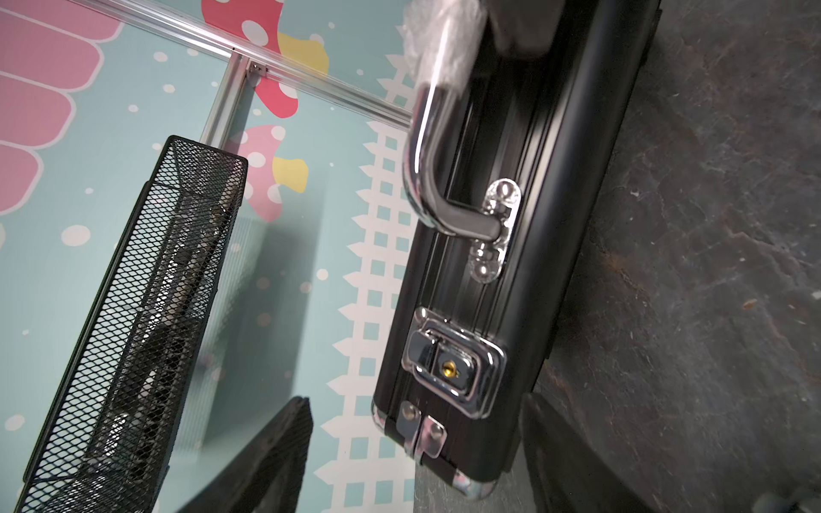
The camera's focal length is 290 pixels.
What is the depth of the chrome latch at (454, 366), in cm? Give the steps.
Real span ≈ 4.0 cm
Edge pixels: (406, 341), (497, 389)
Span in pixels = √((497 − 406)² + (389 − 341)²) = 103 px
Depth = focal length × real span / span in pixels = 290 × 4.0 / 103 = 11.3 cm
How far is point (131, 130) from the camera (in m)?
0.485
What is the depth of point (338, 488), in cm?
46.0
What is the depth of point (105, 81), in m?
0.487
